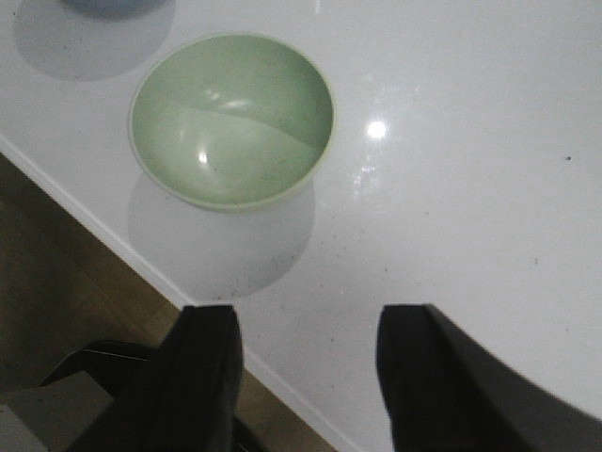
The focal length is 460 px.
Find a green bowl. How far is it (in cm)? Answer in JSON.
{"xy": [230, 117], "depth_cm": 34.6}
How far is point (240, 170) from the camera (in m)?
0.339
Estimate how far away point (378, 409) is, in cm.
29.1
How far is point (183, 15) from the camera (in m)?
0.405
